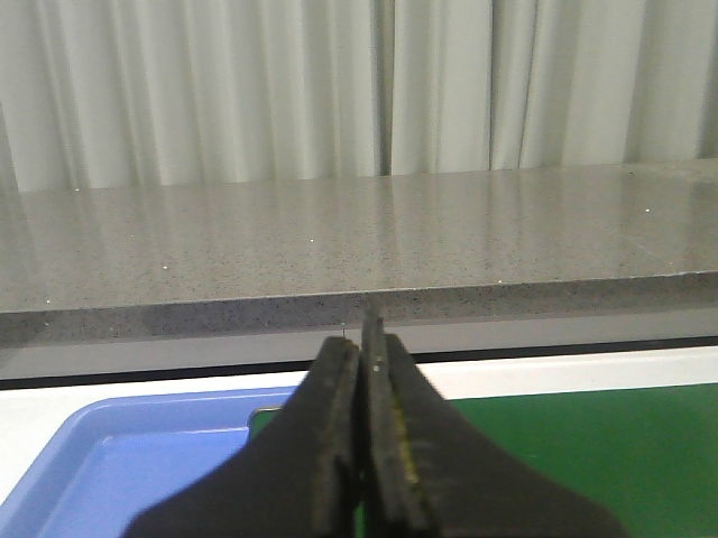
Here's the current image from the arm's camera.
the spot at [195, 360] z distance from camera	0.63 metres.
the spot at [72, 498] depth estimate	0.45 metres.
the spot at [521, 86] distance from lens	1.19 metres.
farther of the spot at [673, 508] and the spot at [585, 411]	The spot at [585, 411].
distance camera to the spot at [342, 126]	1.23 metres.
